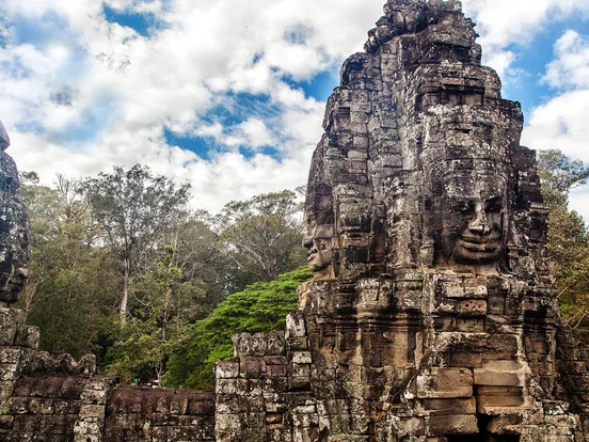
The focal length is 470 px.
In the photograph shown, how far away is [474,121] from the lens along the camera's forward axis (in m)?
5.90

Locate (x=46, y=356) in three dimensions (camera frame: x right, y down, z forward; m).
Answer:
(-3.57, 1.94, 6.62)

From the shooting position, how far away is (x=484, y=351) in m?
5.17

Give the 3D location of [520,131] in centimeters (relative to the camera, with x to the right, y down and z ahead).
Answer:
(354, -140, 738)

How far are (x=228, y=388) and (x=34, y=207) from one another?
23255mm

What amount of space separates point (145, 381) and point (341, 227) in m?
16.1

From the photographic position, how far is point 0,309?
633cm

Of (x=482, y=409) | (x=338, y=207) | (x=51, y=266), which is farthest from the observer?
(x=51, y=266)

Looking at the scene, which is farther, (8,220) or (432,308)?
(8,220)

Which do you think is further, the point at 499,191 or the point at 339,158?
the point at 339,158

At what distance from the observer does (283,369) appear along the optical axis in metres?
6.11

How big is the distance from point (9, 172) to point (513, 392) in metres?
7.58

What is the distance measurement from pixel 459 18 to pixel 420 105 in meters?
1.64

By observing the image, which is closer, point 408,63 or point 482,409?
point 482,409

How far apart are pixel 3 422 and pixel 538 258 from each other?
7813 mm

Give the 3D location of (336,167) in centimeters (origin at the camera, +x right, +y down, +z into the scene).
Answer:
(63, -80, 694)

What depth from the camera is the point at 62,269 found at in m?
19.1

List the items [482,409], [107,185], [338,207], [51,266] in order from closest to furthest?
1. [482,409]
2. [338,207]
3. [51,266]
4. [107,185]

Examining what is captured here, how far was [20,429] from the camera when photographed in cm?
575

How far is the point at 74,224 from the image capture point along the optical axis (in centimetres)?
2026

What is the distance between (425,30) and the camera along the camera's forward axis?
6.83m

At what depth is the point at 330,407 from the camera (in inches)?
231

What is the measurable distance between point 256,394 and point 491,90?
16.9 feet
